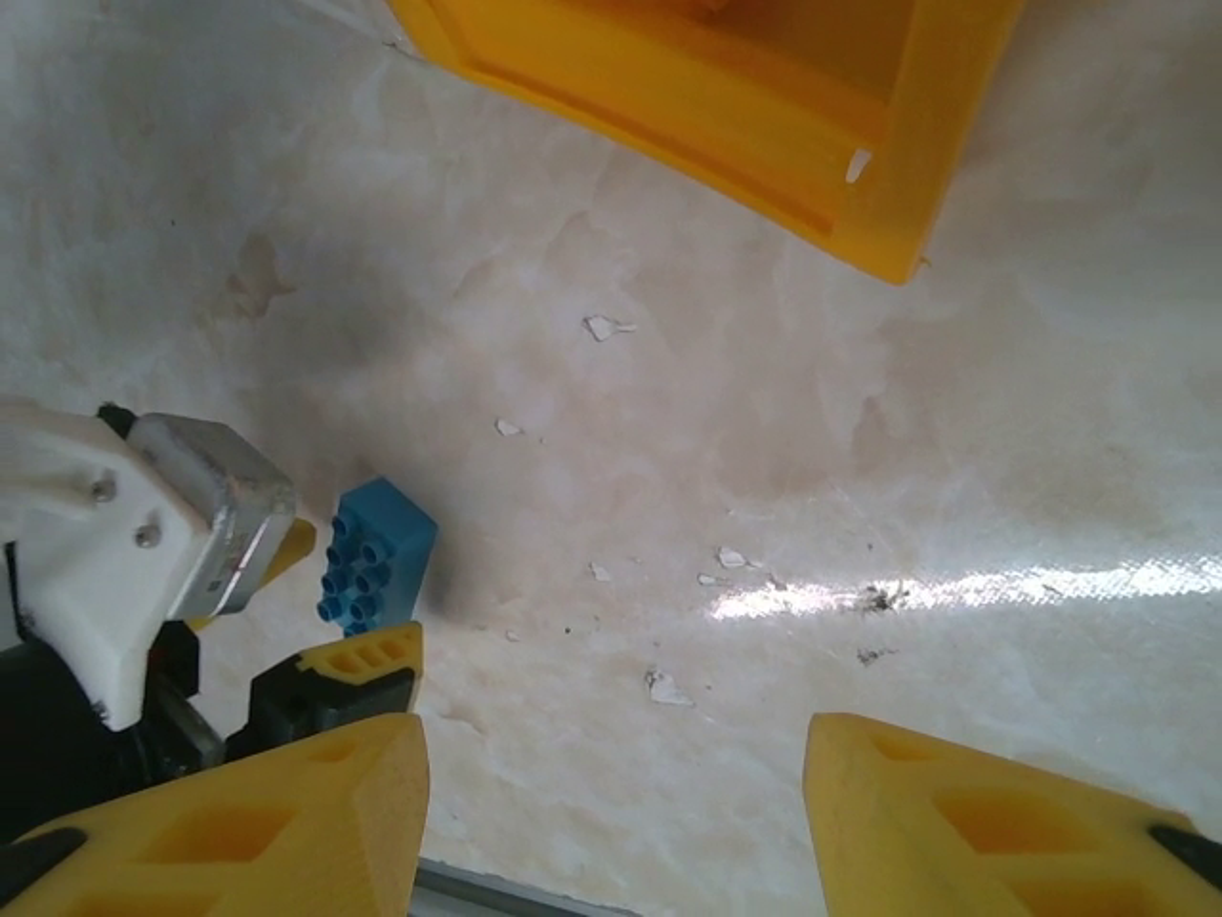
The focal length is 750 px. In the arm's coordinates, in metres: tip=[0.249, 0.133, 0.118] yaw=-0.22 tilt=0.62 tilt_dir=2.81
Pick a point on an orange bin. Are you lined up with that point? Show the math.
Orange bin: at (825, 113)
Going straight down, the gripper lands at: (879, 472)
Error right in the image ≈ -0.006 m
Error up in the image ≈ 0.076 m
Image right, in the arm's axes = (cos(yaw), sin(yaw)) = (cos(-0.22), sin(-0.22)) = (0.976, -0.218)
Image up, in the arm's axes = (-sin(yaw), cos(yaw)) = (0.218, 0.976)
Move = error right * image right + error up * image up = -0.006 * (0.976, -0.218) + 0.076 * (0.218, 0.976) = (0.011, 0.075) m
New position = tip + move = (0.249, 0.133) + (0.011, 0.075) = (0.260, 0.208) m
Distance to move = sqrt(0.011^2 + 0.075^2) = 0.076 m
Lined up (within 0.02 m)? 0.076 >= 0.02, so no
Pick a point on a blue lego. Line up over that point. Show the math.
Blue lego: at (384, 535)
Going straight down, the gripper lands at: (879, 472)
Error right in the image ≈ -0.159 m
Error up in the image ≈ -0.053 m
Image right, in the arm's axes = (cos(yaw), sin(yaw)) = (cos(-0.22), sin(-0.22)) = (0.976, -0.218)
Image up, in the arm's axes = (-sin(yaw), cos(yaw)) = (0.218, 0.976)
Move = error right * image right + error up * image up = -0.159 * (0.976, -0.218) + (-0.053) * (0.218, 0.976) = (-0.167, -0.017) m
New position = tip + move = (0.249, 0.133) + (-0.167, -0.017) = (0.082, 0.116) m
Distance to move = sqrt((-0.167)^2 + (-0.017)^2) = 0.168 m
Lined up before the move (within 0.02 m)? 0.168 >= 0.02, so no
